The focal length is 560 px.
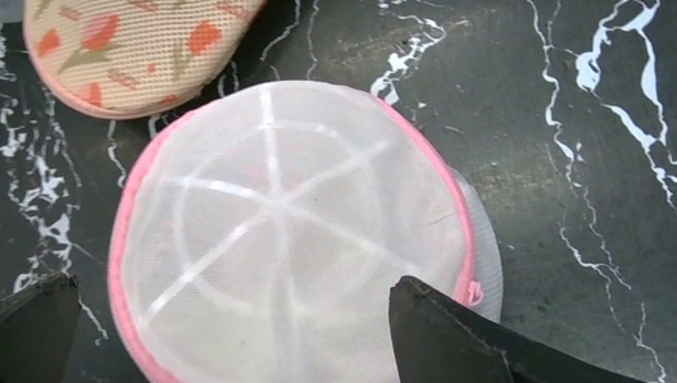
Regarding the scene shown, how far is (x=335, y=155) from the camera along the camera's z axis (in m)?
0.238

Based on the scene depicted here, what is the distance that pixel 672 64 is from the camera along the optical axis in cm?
30.7

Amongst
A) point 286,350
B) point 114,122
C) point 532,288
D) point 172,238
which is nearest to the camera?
point 286,350

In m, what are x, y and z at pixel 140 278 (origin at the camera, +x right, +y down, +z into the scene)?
(-0.082, 0.036, 0.219)

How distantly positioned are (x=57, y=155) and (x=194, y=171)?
0.688 ft

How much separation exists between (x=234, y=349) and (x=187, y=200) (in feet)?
0.223

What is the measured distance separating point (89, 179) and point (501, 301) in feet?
0.924

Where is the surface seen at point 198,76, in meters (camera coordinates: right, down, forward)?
(-0.084, -0.069, 0.327)

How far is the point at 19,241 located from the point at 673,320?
41.1 cm

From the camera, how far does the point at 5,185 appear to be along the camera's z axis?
39.5 cm

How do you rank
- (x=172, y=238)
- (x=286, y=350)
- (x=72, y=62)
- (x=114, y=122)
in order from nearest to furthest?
1. (x=286, y=350)
2. (x=172, y=238)
3. (x=72, y=62)
4. (x=114, y=122)

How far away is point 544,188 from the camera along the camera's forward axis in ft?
1.020

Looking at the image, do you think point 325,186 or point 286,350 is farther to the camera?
point 325,186

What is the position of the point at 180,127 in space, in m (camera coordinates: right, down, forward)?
(-0.077, -0.031, 0.261)

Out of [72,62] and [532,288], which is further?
[72,62]

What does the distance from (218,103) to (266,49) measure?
11.0 centimetres

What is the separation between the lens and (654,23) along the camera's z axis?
0.312 m

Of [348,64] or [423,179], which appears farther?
[348,64]

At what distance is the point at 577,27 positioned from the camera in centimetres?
32.1

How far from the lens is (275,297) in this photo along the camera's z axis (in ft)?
0.665

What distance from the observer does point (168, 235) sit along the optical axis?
224 mm

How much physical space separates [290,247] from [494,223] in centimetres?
14.4

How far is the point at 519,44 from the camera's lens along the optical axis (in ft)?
1.069
